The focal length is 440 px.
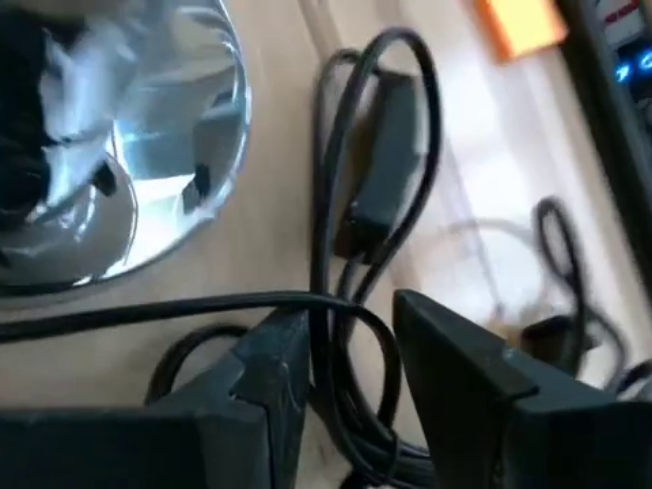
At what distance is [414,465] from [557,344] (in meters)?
0.083

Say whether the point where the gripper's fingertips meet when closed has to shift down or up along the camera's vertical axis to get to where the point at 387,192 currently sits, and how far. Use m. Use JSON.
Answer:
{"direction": "up", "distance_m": 0.035}

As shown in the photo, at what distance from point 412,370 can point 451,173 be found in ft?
0.331

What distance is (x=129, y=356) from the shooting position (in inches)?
3.73

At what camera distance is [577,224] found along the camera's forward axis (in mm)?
225

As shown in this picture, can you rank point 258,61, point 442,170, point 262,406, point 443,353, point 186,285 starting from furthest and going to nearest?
point 442,170
point 258,61
point 186,285
point 443,353
point 262,406

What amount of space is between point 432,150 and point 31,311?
129 mm

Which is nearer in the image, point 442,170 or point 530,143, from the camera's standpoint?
point 442,170

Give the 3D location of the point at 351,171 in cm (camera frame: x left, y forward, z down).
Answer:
(-0.8, 14.2, -2.3)

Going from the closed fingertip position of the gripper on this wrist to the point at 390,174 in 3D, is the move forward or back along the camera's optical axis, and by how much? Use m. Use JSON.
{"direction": "forward", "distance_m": 0.031}

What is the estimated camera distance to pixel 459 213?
173 mm

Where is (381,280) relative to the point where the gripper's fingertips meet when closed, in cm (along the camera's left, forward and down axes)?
(-1.0, 3.2, -0.7)

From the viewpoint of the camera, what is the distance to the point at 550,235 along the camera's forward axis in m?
0.208

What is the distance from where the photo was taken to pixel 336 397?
4.37 inches

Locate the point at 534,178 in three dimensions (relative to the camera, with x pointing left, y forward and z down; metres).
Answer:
(-0.098, 0.211, -0.031)

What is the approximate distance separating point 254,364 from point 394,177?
0.088 metres

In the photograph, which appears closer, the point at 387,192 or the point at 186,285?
the point at 186,285

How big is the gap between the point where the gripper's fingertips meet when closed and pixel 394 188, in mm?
49

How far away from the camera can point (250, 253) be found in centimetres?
11.7

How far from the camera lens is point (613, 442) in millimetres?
43

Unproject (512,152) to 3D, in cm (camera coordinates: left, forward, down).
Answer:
(-8.6, 20.5, -4.2)

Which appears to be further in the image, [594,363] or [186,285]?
[594,363]

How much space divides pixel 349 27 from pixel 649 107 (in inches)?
8.33

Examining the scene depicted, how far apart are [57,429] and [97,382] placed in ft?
0.209

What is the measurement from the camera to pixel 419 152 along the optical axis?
0.152m

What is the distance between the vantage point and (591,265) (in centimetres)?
22.3

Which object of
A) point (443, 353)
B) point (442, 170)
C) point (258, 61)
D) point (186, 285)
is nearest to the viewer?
point (443, 353)
